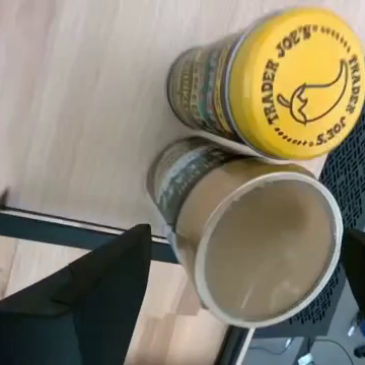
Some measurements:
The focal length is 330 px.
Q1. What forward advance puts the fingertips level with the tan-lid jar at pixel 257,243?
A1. ~7 millimeters

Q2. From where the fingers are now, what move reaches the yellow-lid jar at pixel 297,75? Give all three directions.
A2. 13 millimeters to the right / 52 millimeters up / 6 millimeters forward

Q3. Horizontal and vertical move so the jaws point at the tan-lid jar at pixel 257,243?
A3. 4 millimeters to the right / 5 millimeters down

